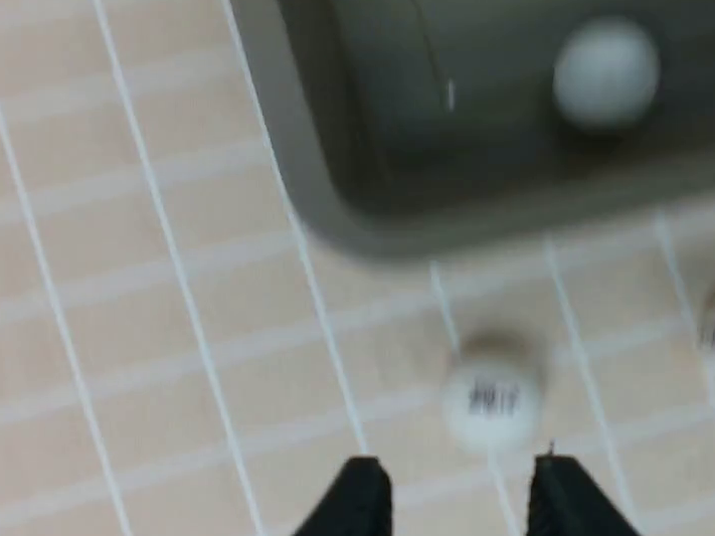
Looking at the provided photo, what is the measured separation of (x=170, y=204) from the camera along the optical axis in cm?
36.1

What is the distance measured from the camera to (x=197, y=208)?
361 millimetres

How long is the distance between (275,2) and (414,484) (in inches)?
7.33

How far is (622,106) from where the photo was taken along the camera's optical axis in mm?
334

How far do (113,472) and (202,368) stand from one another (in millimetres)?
51

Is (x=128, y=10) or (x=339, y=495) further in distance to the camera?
(x=128, y=10)

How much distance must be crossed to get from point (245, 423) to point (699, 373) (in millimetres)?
182

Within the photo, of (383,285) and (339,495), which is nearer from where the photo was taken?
(339,495)

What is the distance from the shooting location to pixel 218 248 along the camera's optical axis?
36.0 centimetres

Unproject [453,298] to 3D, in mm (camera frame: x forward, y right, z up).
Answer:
(358, 38, -12)

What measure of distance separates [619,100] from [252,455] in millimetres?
194

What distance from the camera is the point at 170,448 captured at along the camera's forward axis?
35.4 centimetres

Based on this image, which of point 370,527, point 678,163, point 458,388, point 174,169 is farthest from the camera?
point 174,169

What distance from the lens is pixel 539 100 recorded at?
363mm

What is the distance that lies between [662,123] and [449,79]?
88mm

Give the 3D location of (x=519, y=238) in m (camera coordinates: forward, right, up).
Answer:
(0.272, 0.049, 0.009)

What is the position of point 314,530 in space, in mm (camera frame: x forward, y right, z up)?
(93, -4, -27)

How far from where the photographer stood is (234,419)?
35.5 centimetres

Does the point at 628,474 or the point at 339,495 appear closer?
the point at 339,495

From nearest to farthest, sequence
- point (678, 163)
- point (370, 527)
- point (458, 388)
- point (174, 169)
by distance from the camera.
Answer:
1. point (370, 527)
2. point (678, 163)
3. point (458, 388)
4. point (174, 169)

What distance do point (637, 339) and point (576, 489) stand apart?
0.270m

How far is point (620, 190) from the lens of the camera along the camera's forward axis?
0.273 m

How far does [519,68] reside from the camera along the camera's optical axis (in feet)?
1.195
